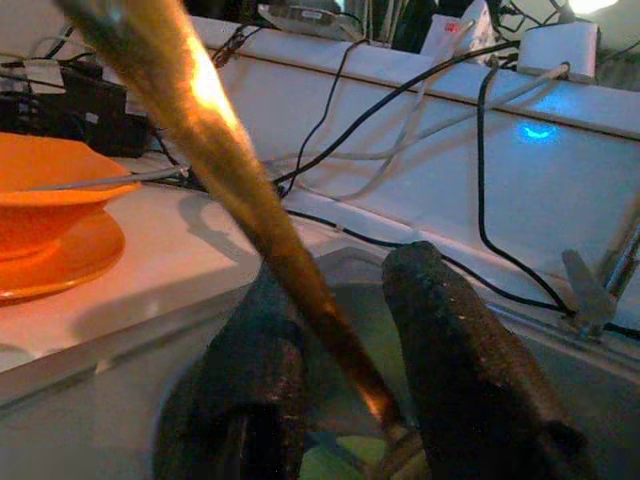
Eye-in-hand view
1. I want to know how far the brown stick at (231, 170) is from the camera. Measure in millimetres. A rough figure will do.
65 mm.
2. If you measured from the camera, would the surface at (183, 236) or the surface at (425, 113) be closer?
The surface at (183, 236).
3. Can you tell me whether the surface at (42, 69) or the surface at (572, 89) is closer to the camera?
The surface at (572, 89).
